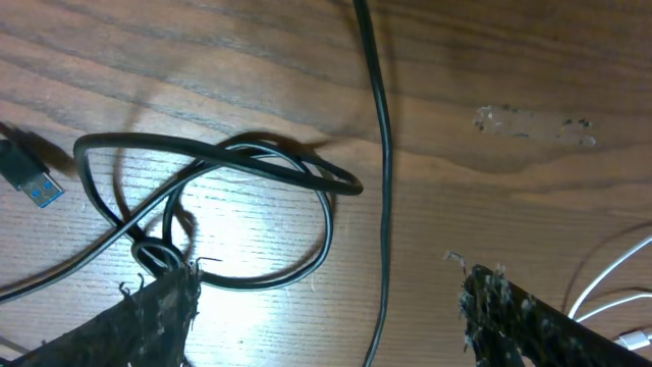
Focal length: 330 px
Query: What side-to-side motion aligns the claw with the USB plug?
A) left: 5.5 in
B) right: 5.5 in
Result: A
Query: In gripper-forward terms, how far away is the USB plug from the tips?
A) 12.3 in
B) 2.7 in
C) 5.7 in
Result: B
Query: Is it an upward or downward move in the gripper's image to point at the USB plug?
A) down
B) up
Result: B
